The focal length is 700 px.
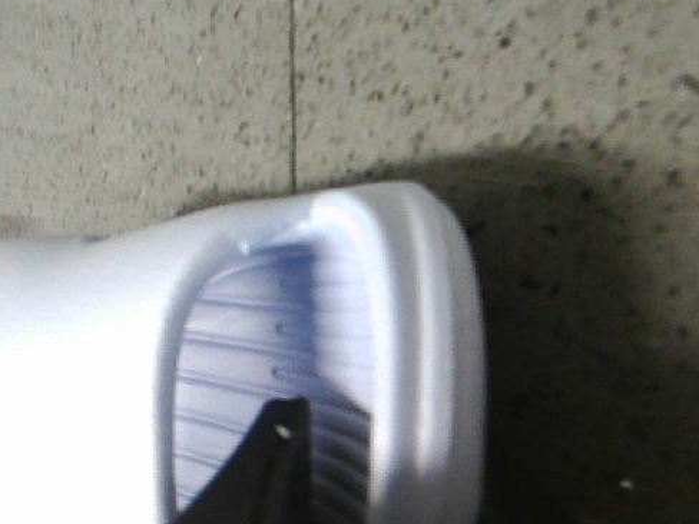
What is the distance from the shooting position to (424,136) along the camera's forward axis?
0.137m

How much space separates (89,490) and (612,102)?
0.374 ft

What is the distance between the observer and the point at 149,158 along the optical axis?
0.212 metres

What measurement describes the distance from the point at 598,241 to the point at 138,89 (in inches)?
6.22

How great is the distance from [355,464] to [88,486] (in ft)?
0.189

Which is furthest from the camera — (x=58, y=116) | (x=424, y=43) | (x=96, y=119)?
(x=58, y=116)

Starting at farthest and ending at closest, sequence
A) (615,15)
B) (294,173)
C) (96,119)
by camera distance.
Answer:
(96,119) → (294,173) → (615,15)

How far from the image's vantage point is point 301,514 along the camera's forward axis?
0.261 ft

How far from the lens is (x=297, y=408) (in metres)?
0.108

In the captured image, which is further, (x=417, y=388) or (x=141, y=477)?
(x=141, y=477)

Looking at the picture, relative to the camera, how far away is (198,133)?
194 millimetres

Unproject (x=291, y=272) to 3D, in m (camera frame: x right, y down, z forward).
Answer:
(-0.011, 0.002, 0.129)

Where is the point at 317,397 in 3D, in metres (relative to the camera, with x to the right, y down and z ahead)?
(-0.006, 0.024, 0.123)

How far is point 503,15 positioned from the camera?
0.125 meters

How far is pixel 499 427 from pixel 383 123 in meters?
0.064

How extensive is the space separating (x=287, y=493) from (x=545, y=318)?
2.10 inches

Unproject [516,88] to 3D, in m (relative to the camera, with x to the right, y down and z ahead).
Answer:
(0.029, -0.030, 0.123)

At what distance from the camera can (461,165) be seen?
0.428 feet

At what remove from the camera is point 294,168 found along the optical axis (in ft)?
0.542

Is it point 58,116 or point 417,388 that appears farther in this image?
point 58,116

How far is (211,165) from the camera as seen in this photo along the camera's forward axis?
0.189 metres

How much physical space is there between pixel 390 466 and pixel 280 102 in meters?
0.106

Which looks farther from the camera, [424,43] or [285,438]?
[424,43]
